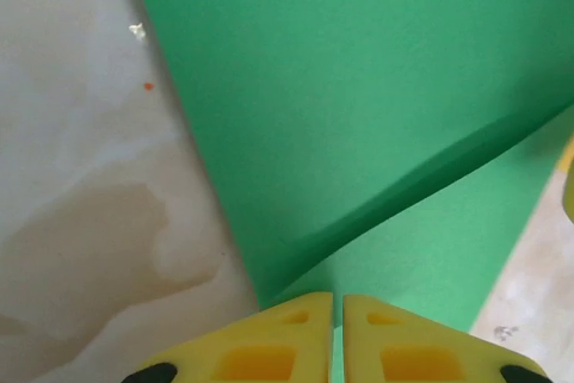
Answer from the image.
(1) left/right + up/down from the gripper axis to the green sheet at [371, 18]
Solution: right 1 cm, then up 5 cm
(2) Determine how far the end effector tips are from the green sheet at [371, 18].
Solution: around 6 cm
